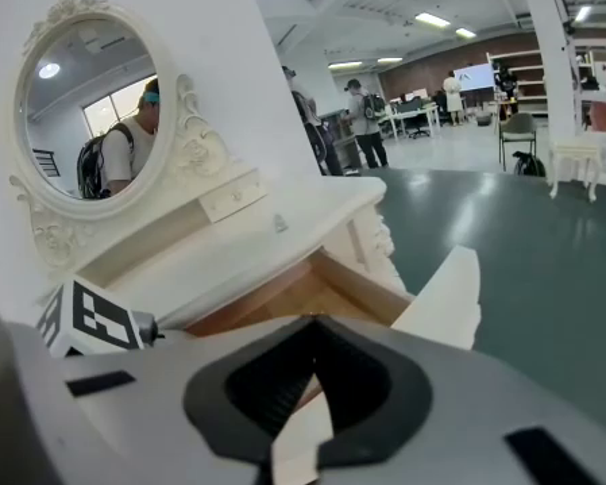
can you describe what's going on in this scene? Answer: a gripper is up close to an ornate white vanity with an oval mirror and a drawer sticking out. someone wearing a backpack shows up in the mirror, and behind it all is a big bright room with a few people, tables, chairs and a lit screen on the far wall.
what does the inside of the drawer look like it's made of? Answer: it looks like it's made of brown wood.
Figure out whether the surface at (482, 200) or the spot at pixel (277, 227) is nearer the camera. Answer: The spot at pixel (277, 227).
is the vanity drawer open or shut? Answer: the drawer is pulled open.
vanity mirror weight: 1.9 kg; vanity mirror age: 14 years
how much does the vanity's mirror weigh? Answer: 1.9 kg
